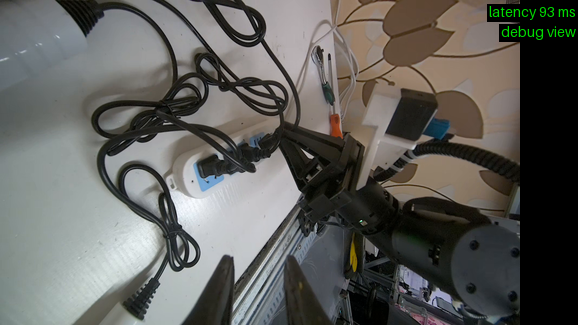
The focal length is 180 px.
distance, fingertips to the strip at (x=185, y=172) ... 13 cm.
